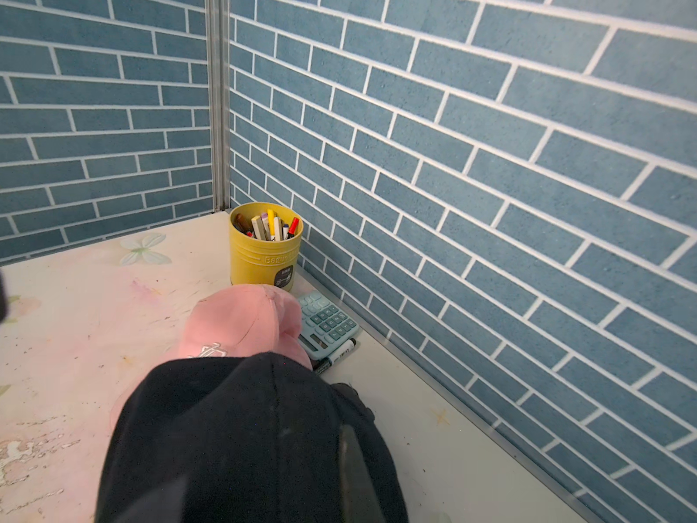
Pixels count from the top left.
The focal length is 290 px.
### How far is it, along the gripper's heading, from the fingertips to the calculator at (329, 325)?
Roughly 36.5 cm.

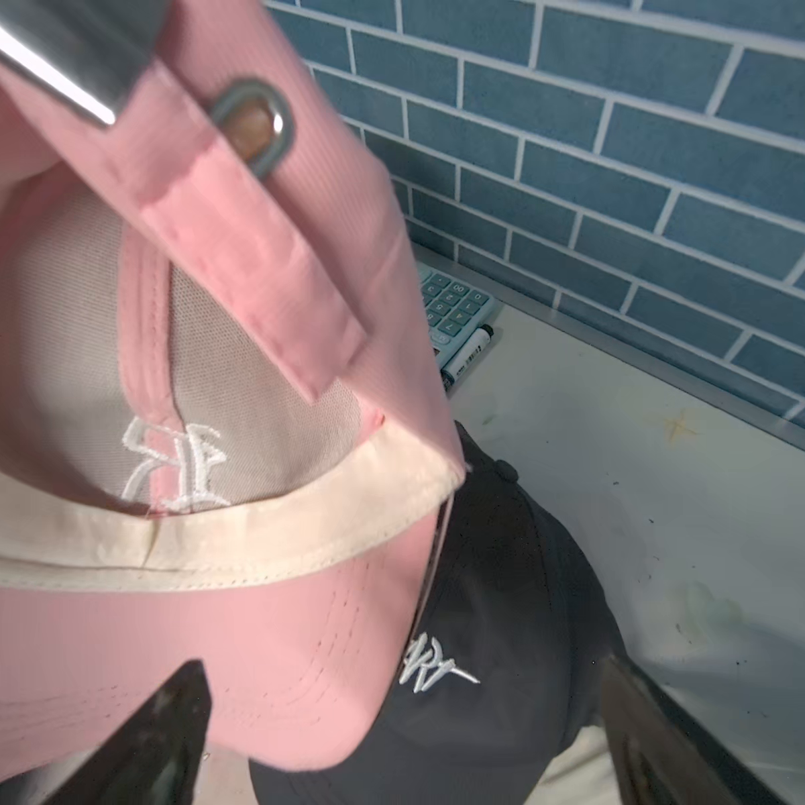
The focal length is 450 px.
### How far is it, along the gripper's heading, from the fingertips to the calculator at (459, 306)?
Roughly 37.4 cm.

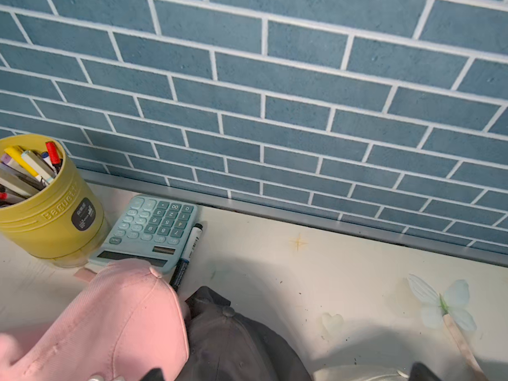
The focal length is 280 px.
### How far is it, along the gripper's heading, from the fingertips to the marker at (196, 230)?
Roughly 35.2 cm.

